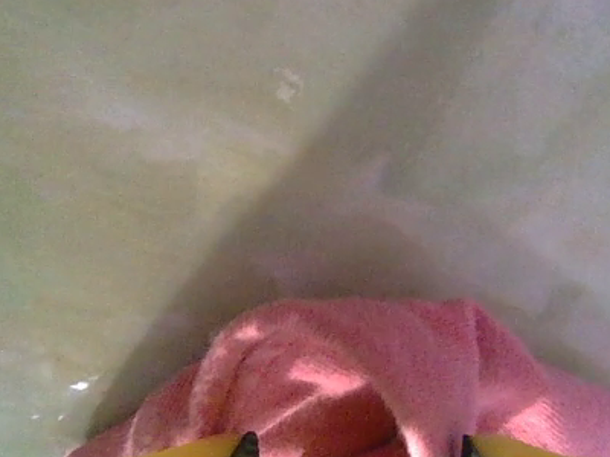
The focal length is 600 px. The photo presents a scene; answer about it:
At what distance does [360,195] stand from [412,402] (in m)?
0.035

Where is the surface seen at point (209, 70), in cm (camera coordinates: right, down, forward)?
(-1.3, -2.2, 8.5)

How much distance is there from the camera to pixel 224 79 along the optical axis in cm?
8.6

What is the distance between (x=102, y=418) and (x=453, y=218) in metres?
0.071

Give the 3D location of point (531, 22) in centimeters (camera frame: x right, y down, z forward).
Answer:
(3.8, -3.5, 9.8)

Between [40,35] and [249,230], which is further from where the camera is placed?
[249,230]

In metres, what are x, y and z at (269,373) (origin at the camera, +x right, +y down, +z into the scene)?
(-0.006, 0.024, 0.098)

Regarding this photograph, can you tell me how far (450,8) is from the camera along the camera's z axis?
9.2 centimetres

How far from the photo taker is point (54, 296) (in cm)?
9.1

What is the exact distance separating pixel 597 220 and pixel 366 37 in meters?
0.068

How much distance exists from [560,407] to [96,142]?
0.314 feet

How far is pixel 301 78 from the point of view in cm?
8.9

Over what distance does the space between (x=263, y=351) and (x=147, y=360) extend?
0.020m

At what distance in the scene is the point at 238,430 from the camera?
0.099 metres

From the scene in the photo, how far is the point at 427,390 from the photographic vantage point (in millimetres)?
91

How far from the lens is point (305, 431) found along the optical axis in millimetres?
103

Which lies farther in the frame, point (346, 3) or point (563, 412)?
point (563, 412)

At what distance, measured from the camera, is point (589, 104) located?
0.109 metres

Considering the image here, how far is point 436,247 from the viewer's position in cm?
11.1
